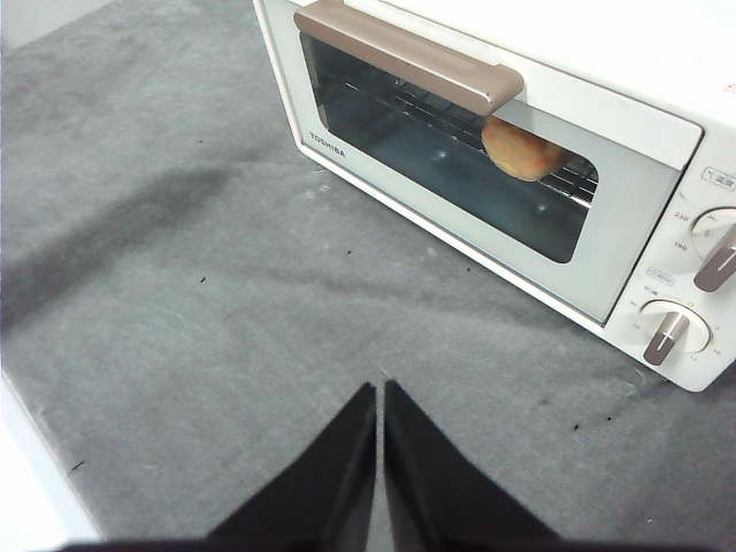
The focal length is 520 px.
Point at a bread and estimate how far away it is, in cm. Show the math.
Position in the image: (519, 151)
Opposite edges: (482, 136), (556, 171)
Apparent size = √((556 - 482)² + (171 - 136)²) = 82 px
True size ≈ 4.9 cm
Depth = focal length · true size / apparent size = 520 · 4.9 / 82 = 31.1 cm
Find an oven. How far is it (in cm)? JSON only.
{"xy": [643, 148], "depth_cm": 22.9}
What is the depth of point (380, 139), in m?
0.483
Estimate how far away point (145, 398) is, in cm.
37.8
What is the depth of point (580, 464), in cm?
32.6
